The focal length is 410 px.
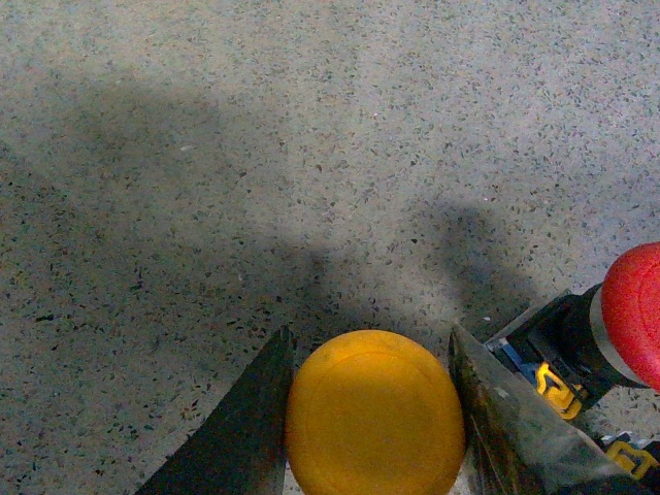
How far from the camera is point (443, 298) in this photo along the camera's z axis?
0.16m

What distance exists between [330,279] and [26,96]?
177mm

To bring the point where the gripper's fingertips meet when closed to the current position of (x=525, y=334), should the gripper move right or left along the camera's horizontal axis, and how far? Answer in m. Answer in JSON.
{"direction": "right", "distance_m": 0.051}

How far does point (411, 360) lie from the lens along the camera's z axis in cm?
8.2

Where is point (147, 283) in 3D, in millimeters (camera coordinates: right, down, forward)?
(-72, 12, 163)

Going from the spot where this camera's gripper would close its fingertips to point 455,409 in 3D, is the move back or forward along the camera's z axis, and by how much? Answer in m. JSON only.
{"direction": "back", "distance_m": 0.021}

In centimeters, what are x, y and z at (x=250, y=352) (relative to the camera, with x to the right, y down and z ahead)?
(-3.0, 3.7, 15.4)

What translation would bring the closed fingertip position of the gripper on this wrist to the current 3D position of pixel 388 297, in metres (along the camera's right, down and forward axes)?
(0.014, -0.004, 0.061)

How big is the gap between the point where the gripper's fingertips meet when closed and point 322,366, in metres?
0.02

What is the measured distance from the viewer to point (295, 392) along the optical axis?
82 millimetres

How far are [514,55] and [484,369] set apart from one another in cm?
20.3

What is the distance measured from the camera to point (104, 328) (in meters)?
0.16

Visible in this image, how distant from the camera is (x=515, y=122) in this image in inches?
7.94

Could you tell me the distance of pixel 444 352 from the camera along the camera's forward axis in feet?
0.51

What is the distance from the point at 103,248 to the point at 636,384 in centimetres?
18.4

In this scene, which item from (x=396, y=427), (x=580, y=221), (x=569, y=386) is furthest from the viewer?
(x=580, y=221)

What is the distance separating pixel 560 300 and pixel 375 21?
182 mm

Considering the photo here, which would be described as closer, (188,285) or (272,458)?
(272,458)

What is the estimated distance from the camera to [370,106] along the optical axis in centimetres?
20.2

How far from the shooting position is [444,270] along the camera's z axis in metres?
0.17

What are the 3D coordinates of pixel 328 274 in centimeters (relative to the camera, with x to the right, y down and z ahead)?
(0.0, 0.9, 16.6)

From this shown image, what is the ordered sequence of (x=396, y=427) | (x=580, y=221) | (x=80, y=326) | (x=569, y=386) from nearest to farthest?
1. (x=396, y=427)
2. (x=569, y=386)
3. (x=80, y=326)
4. (x=580, y=221)

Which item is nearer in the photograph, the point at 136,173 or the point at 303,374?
the point at 303,374

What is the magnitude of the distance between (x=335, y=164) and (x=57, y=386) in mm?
140

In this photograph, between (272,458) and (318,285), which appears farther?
(318,285)

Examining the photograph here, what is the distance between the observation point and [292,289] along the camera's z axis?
163 mm

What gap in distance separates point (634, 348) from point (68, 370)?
174 millimetres
